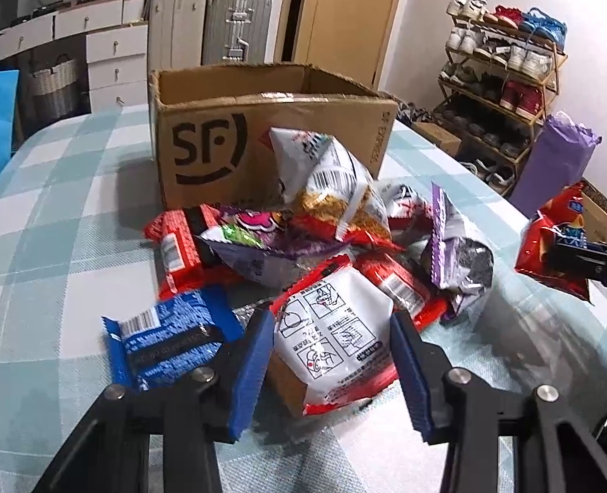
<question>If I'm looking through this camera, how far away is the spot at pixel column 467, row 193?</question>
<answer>Approximately 45.0 cm</answer>
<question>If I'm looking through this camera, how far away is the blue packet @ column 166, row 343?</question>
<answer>Approximately 18.6 cm</answer>
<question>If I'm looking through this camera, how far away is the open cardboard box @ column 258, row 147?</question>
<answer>Approximately 28.5 cm</answer>
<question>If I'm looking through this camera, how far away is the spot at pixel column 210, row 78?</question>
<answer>Approximately 39.0 cm</answer>
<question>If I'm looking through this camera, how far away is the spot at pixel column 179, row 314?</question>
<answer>Approximately 20.5 cm</answer>
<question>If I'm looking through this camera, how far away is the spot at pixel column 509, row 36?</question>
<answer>Approximately 144.7 cm</answer>
